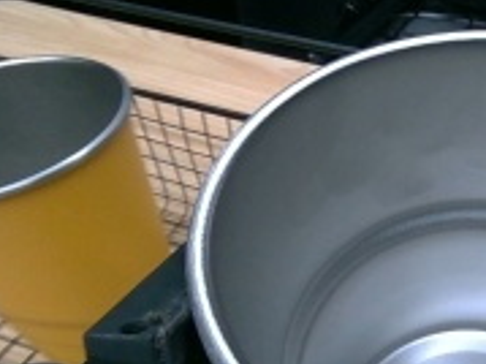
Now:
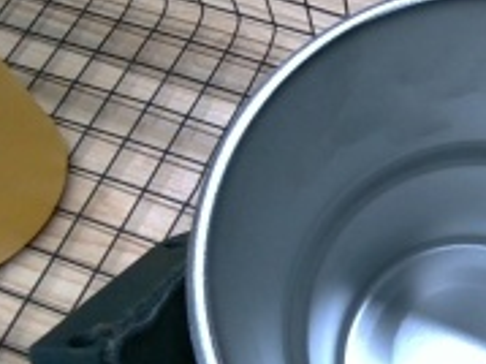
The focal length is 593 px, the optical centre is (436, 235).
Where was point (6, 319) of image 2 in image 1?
out of view
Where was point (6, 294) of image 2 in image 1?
out of view
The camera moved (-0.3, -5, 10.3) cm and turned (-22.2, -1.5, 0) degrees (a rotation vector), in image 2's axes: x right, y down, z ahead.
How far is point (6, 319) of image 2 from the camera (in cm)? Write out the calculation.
Same point in image 1: out of view, so can't triangulate
Depth ≈ 15.3 cm
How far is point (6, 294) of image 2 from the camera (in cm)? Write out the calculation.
Same point in image 1: out of view, so can't triangulate
Depth ≈ 15.5 cm
